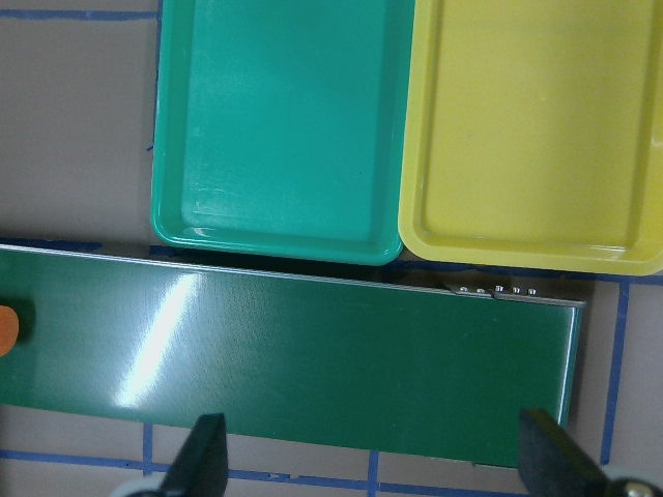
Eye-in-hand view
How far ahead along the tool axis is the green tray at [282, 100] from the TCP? 343 mm.
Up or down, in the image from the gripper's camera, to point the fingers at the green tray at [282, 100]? Up.
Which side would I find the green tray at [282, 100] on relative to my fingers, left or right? Left.
